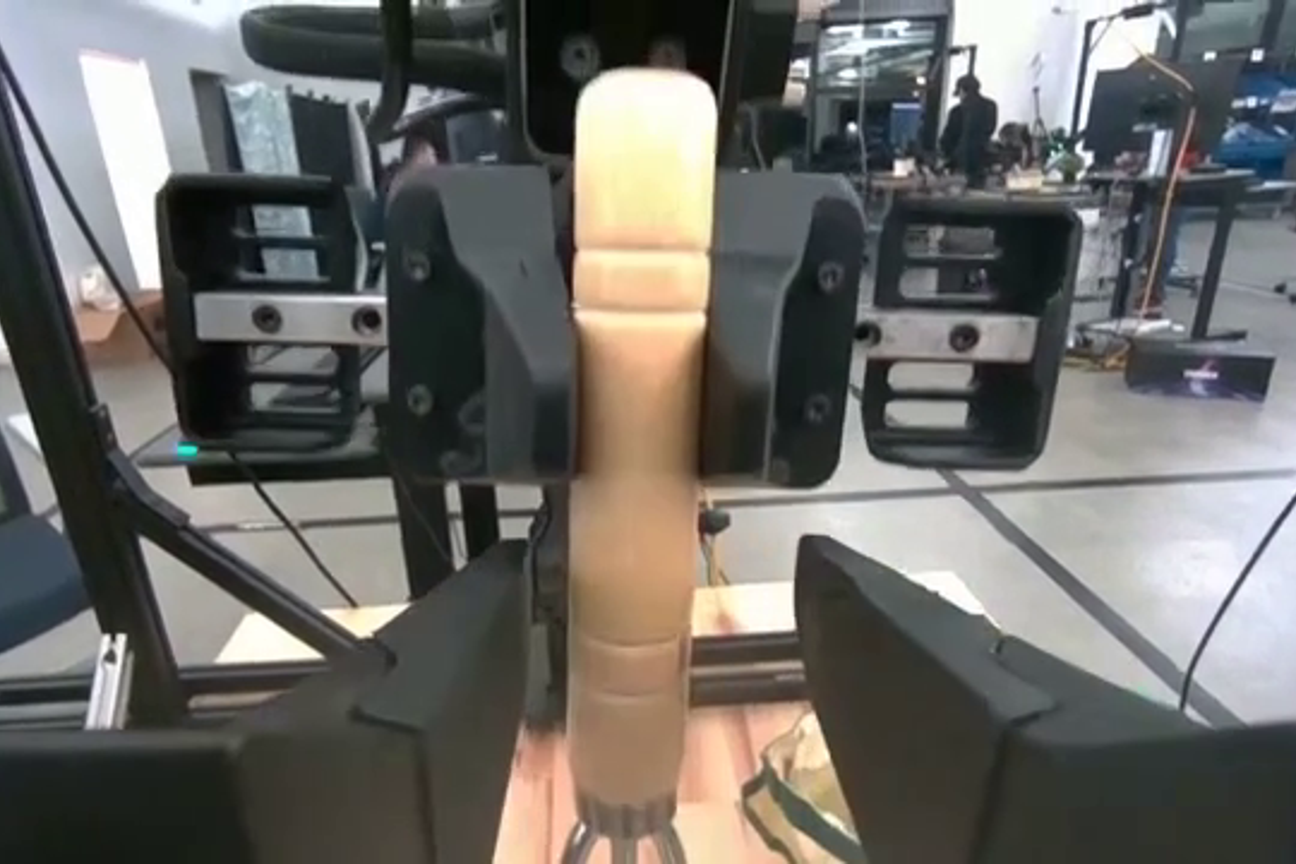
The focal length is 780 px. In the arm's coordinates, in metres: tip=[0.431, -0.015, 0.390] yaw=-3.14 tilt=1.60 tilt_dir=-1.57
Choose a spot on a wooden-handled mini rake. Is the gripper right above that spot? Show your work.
Wooden-handled mini rake: pixel (637, 361)
Spot straight below the gripper: (668, 568)
Error right in the image ≈ -0.004 m
Error up in the image ≈ -0.007 m, ignoring height (the point only appears above the landing spot because of the viewpoint)
Image right, in the arm's axes = (cos(yaw), sin(yaw)) = (cos(-3.14), sin(-3.14)) = (-1.000, -0.002)
Image up, in the arm's axes = (-sin(yaw), cos(yaw)) = (0.002, -1.000)
Move = error right × image right + error up × image up = -0.004 × (-1.000, -0.002) + (-0.007) × (0.002, -1.000) = (0.004, 0.007) m
Goal = tip + move = (0.431, -0.015) + (0.004, 0.007) = (0.435, -0.008) m
Length of the move = √(0.004² + 0.007²) = 0.008 m
Lined up (within 0.02 m)? 0.008 < 0.02, so yes
